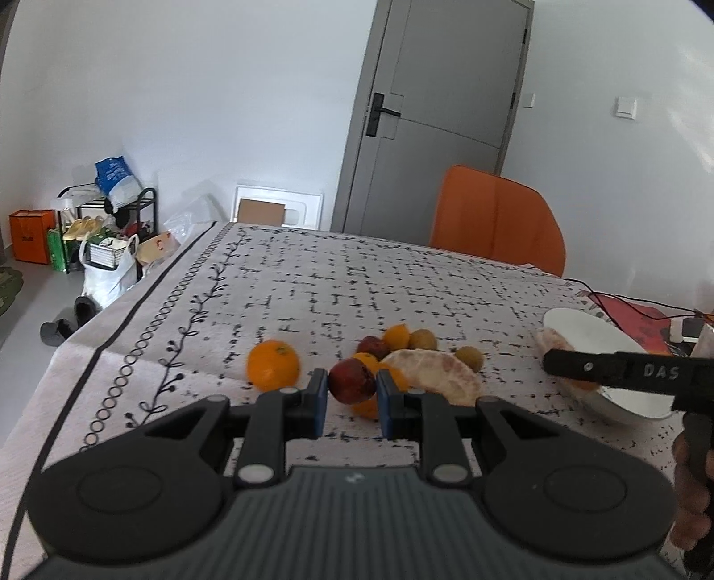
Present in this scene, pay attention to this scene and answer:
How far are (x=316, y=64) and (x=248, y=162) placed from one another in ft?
2.036

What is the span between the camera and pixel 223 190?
1609 millimetres

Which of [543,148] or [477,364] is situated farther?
[543,148]

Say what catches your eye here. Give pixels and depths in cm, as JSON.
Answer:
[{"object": "rack", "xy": [103, 223], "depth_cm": 138.3}, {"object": "plate", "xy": [584, 328], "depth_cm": 36.4}, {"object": "pomelo", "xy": [431, 375], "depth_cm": 25.7}, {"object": "small dark red fruit", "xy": [351, 382], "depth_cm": 13.6}, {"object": "black-and-white patterned cloth", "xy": [357, 286], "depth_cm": 39.3}, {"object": "orange chair", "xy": [496, 223], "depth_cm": 86.4}]

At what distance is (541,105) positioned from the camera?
128.6 centimetres

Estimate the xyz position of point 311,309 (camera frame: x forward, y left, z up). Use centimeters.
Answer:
(32.3, 4.1, -1.2)

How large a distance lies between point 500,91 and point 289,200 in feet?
4.383

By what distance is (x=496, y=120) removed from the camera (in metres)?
1.549

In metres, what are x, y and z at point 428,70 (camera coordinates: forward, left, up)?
(1.393, -0.383, 1.178)

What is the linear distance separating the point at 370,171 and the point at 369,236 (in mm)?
360

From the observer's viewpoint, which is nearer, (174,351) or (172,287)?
(174,351)

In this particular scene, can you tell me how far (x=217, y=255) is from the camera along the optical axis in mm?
394

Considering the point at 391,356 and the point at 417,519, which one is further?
the point at 391,356

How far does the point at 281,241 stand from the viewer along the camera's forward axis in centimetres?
47.5

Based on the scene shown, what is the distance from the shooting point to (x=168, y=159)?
4.838ft

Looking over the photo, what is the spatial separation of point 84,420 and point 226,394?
0.351 ft

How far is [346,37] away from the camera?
4.190 ft

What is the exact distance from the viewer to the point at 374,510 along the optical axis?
0.049 meters
